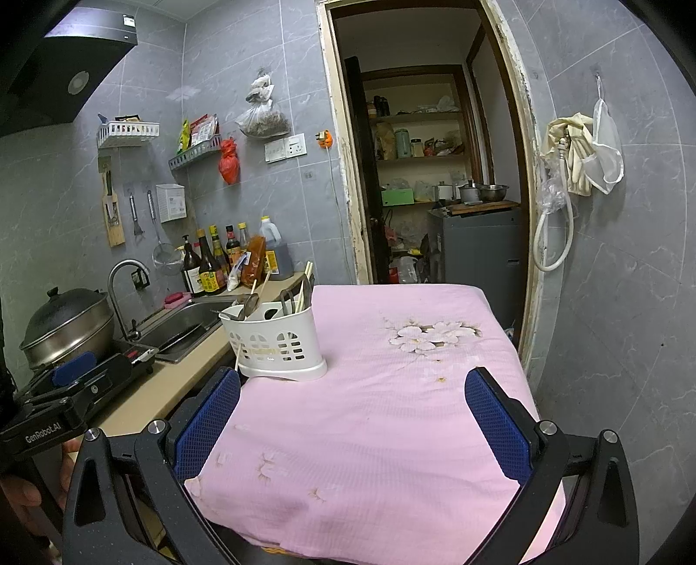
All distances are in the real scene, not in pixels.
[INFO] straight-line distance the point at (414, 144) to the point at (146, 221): 197.7 cm.
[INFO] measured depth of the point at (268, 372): 45.2 cm.
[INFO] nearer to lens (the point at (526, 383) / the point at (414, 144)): The point at (526, 383).
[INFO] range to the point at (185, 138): 84.8 cm.
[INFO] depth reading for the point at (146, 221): 81.6 cm.
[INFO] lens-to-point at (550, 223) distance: 77.1 cm.
